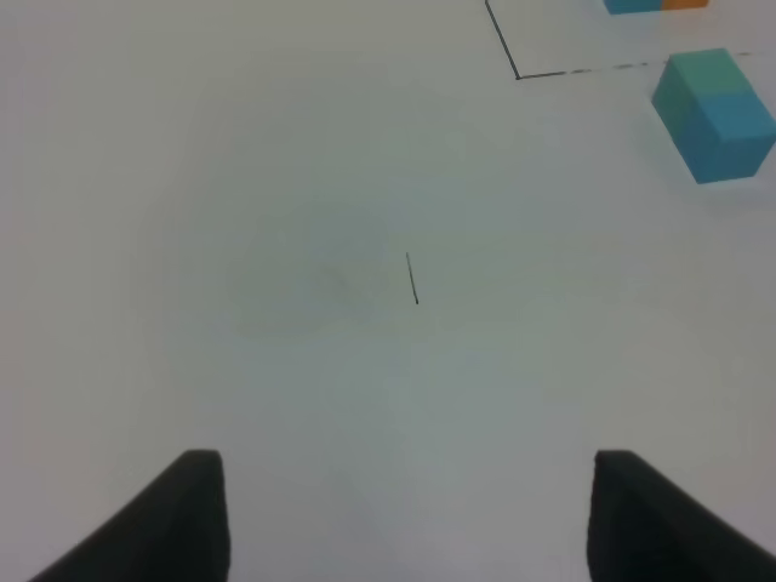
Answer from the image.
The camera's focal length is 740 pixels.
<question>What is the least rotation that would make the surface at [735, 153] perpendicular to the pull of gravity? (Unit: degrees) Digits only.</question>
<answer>87</answer>
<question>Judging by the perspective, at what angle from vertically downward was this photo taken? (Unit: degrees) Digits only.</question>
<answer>33</answer>
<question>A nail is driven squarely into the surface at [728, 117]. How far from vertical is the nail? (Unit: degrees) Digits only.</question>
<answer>3</answer>
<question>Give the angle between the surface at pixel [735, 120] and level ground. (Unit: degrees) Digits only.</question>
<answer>3</answer>
